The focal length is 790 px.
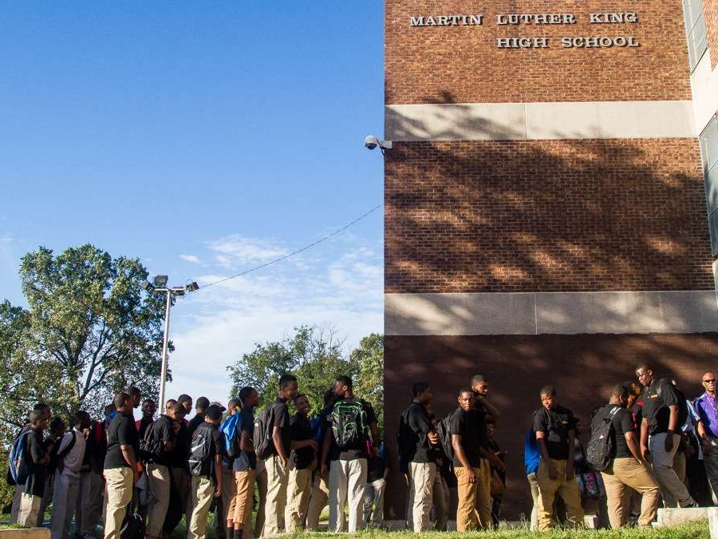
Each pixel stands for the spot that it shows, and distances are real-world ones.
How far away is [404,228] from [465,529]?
22.3 feet

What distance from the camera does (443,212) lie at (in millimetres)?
14264

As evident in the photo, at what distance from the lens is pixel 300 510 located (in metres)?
9.54

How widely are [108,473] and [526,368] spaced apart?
7.27 m

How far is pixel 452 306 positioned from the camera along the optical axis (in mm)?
13794

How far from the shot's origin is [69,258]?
1668 inches

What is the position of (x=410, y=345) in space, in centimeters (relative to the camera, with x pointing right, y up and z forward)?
(90, -132, 1367)

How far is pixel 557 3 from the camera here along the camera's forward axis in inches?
605

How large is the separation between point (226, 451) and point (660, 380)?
17.0 feet

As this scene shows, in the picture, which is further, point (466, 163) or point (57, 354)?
point (57, 354)

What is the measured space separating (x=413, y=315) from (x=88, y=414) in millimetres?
5579

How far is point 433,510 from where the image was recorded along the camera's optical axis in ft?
32.6

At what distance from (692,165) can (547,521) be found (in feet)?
27.1

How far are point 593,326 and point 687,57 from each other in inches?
221

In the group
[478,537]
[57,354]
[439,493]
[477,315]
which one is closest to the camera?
[478,537]

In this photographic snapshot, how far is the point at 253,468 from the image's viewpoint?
369 inches

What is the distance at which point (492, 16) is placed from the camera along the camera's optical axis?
1533 cm

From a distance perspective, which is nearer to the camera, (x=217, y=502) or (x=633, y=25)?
(x=217, y=502)

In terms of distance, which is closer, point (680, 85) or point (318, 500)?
point (318, 500)

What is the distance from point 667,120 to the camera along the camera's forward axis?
47.6 ft

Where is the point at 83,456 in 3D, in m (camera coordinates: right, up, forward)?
(-3.68, -2.49, 10.60)

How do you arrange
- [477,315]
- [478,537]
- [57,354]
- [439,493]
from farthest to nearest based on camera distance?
[57,354] → [477,315] → [439,493] → [478,537]

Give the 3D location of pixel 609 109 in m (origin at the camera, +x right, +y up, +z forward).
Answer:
(4.66, 2.97, 14.61)
